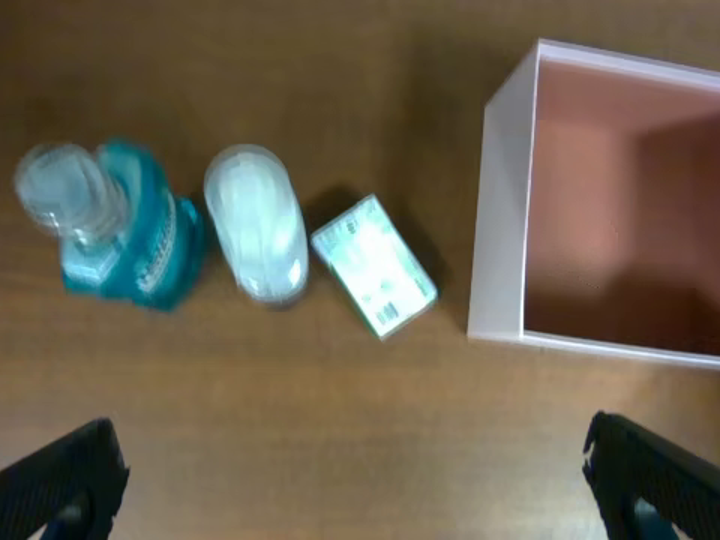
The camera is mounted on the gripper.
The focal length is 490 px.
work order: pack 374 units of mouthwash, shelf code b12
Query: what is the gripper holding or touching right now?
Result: the gripper isn't holding or touching anything.
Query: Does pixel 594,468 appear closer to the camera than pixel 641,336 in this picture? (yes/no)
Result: yes
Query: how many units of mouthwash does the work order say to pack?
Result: 374 units
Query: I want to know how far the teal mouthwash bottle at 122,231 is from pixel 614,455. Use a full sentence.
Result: Pixel 614,455 lies at a distance from the teal mouthwash bottle at 122,231 of about 21.7cm.
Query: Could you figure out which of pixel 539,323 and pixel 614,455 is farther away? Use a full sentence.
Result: Of pixel 539,323 and pixel 614,455, the camera is farther from pixel 539,323.
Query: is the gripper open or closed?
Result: it's open
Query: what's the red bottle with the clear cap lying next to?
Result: the bottle is teal, not red, and it's next to a pale rounded object
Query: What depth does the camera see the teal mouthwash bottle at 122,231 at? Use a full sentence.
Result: The camera sees the teal mouthwash bottle at 122,231 at a depth of 22.7cm.
